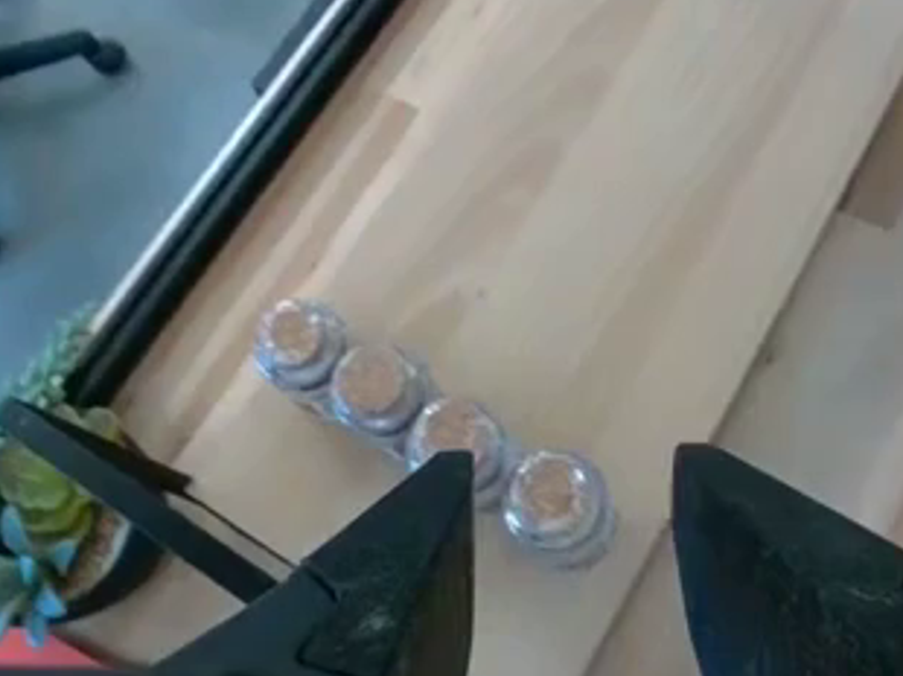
From the camera, how far is the jar near x=554, y=511 in cm?
34.6
need width of the jar near x=554, y=511
Use cm.
4.0
